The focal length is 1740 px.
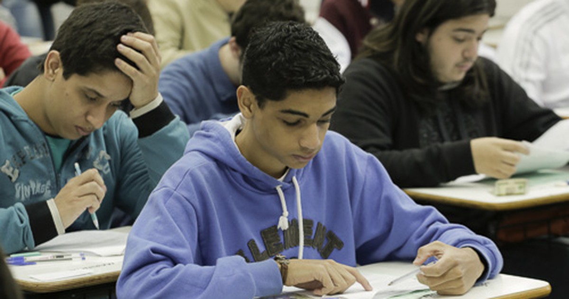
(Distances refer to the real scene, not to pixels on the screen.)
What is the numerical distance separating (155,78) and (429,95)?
1918 mm

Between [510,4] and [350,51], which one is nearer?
[350,51]

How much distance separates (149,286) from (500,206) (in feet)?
7.54

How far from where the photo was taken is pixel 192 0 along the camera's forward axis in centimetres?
912

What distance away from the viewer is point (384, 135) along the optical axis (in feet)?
20.7

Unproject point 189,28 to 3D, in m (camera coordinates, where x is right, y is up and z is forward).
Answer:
(-0.50, 0.64, 9.16)

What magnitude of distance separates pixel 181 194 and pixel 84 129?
1.16 metres

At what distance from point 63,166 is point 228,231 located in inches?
47.9

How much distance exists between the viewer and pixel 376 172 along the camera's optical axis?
433cm

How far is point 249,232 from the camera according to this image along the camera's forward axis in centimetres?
379

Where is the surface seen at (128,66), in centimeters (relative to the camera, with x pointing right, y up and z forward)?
(-41, 22, 457)

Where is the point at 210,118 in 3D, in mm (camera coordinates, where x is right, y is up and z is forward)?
(-288, 119, 6746)

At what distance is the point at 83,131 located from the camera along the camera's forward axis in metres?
4.68

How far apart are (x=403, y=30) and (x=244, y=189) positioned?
9.32ft

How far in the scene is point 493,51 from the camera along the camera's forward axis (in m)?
10.6

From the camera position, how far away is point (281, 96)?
3604mm

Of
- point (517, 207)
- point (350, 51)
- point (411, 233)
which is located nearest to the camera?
point (411, 233)

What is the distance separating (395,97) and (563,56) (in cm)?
321

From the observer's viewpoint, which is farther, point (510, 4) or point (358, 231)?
point (510, 4)

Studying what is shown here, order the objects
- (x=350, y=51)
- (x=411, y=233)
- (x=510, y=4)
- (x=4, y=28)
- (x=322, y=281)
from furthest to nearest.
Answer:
(x=510, y=4) → (x=350, y=51) → (x=4, y=28) → (x=411, y=233) → (x=322, y=281)

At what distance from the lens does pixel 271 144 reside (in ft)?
12.2

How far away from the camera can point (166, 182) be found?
142 inches

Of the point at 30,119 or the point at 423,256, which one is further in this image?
the point at 30,119
